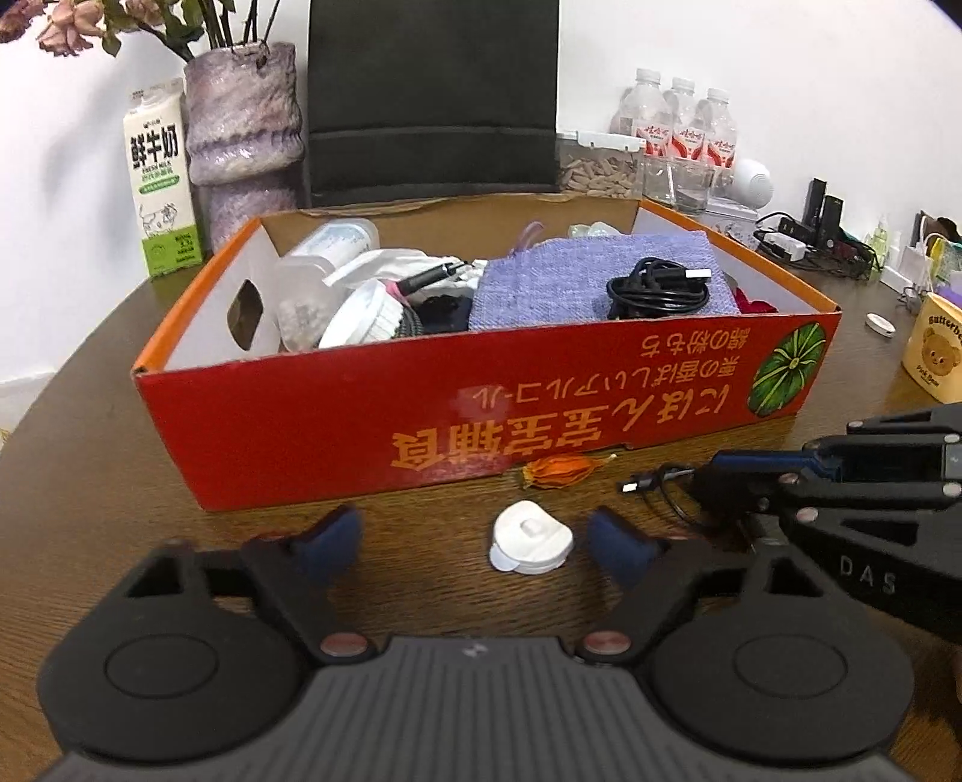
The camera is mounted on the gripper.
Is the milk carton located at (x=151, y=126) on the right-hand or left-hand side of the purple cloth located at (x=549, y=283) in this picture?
left

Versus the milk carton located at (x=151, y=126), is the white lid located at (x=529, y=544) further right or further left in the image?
right

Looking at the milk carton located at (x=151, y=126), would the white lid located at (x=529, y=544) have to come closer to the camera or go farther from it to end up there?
farther

